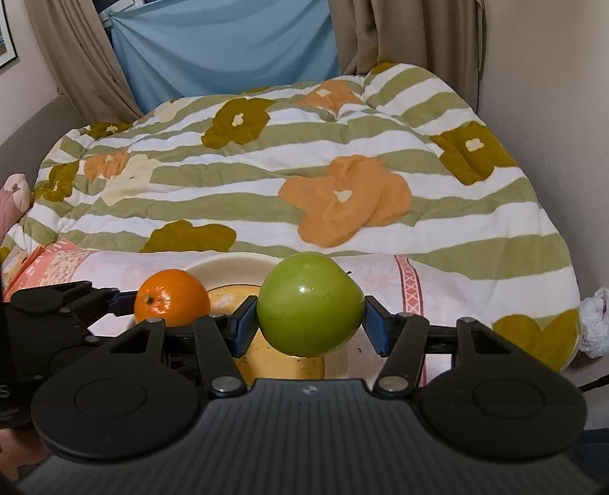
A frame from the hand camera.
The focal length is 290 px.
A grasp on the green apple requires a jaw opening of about 4.7 centimeters.
